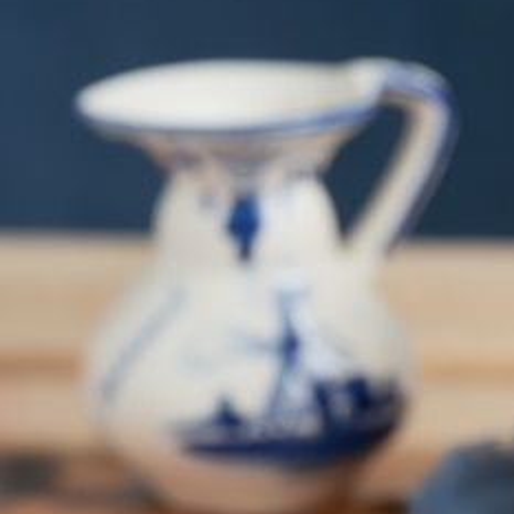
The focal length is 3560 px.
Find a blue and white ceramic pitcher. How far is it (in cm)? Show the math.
Pixel: (261, 279)
Opposite edges: (221, 512), (296, 62)
Span in pixels = sqrt((296 - 221)**2 + (512 - 62)**2) = 456 px
Actual span ~ 10.1 cm
Depth = focal length * actual span / span in pixels = 3560 * 10.1 / 456 = 78.9 cm
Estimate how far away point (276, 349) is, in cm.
78.1
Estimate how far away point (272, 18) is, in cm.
97.3
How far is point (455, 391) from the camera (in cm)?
94.7
